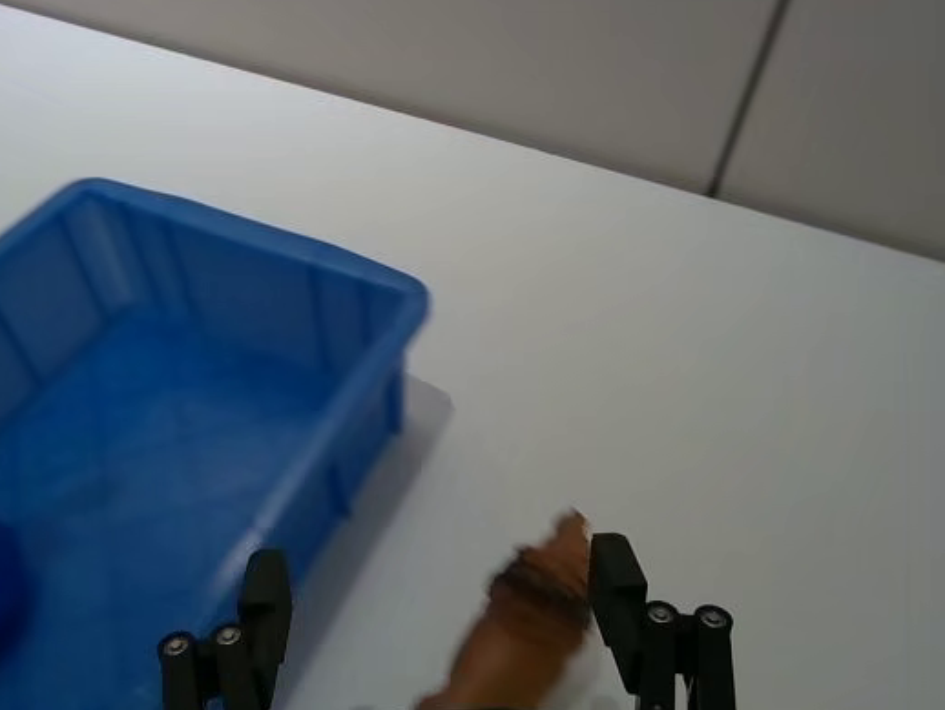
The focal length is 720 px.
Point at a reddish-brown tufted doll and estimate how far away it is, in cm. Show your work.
Position in the image: (522, 628)
Edges: (485, 604), (573, 656)
Apparent size = √((573 - 485)² + (656 - 604)²) = 102 px
Actual size ≈ 3.1 cm
Distance = focal length · actual size / apparent size = 720 · 3.1 / 102 = 21.9 cm
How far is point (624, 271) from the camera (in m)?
0.403
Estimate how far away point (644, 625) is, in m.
0.148
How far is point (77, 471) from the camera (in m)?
0.306
